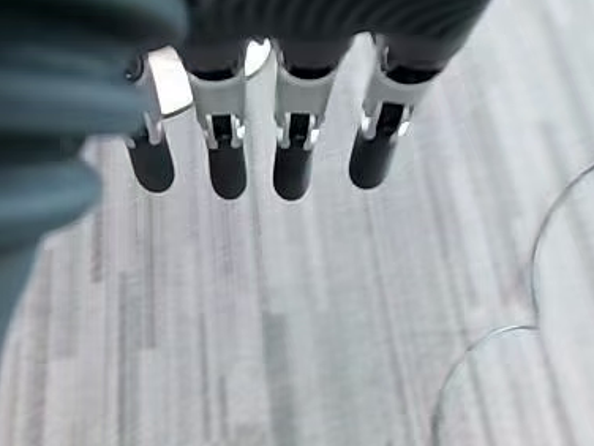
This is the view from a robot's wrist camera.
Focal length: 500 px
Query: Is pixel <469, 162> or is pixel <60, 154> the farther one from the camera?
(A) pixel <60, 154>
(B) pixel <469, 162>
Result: (B) pixel <469, 162>
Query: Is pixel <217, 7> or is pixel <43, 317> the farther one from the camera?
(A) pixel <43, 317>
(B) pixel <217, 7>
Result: (A) pixel <43, 317>
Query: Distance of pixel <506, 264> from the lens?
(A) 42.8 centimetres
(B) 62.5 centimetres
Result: (B) 62.5 centimetres
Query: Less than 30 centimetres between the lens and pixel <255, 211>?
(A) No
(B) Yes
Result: (A) No
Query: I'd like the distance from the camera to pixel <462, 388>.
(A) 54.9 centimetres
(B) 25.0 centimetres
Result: (A) 54.9 centimetres
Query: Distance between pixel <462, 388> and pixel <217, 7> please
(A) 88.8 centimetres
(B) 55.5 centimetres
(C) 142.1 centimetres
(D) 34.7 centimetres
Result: (B) 55.5 centimetres
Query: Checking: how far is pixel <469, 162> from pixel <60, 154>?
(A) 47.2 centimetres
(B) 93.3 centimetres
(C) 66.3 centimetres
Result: (C) 66.3 centimetres
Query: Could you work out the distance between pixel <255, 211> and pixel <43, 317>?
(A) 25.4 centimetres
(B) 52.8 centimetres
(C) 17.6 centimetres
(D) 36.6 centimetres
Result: (A) 25.4 centimetres
